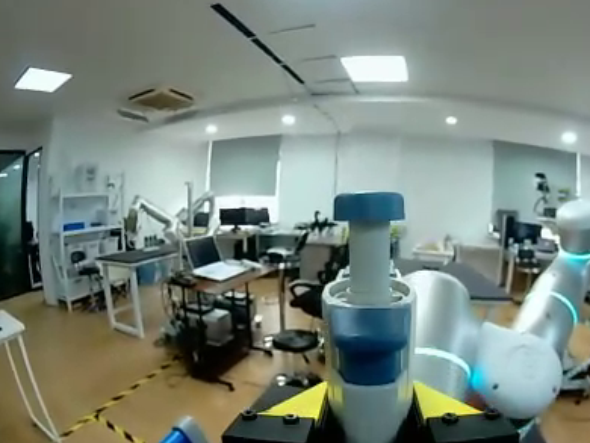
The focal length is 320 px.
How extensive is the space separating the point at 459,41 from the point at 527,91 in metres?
1.25

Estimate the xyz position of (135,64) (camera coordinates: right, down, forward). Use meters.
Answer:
(-1.632, -1.549, 2.595)

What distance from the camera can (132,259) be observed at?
289.9 centimetres

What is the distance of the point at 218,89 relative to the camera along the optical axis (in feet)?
11.94

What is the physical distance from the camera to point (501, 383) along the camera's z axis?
9.02 inches

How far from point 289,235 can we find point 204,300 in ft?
8.25

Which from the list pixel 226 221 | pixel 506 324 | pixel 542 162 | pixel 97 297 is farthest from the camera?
pixel 226 221

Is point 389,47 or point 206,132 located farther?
point 206,132

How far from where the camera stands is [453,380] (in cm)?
23.6

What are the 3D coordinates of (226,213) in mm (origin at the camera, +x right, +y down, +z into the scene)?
(-1343, -166, 6165)

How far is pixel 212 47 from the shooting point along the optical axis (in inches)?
98.62

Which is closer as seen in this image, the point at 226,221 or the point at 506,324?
the point at 506,324

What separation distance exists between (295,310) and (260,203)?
114.46 inches

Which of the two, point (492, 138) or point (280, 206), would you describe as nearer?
point (492, 138)

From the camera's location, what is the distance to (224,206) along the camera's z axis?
250.13 inches

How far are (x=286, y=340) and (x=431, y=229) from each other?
3789 millimetres

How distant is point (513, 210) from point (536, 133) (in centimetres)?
145.4

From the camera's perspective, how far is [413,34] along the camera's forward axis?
207.8 centimetres

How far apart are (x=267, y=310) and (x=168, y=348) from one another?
132.1 centimetres

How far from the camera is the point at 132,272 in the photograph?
276.6 cm

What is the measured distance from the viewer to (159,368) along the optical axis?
2.22m

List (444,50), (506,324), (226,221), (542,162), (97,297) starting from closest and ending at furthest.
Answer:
(444,50) → (506,324) → (97,297) → (542,162) → (226,221)

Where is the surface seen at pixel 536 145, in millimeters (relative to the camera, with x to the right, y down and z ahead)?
(3914, -1448, 4187)
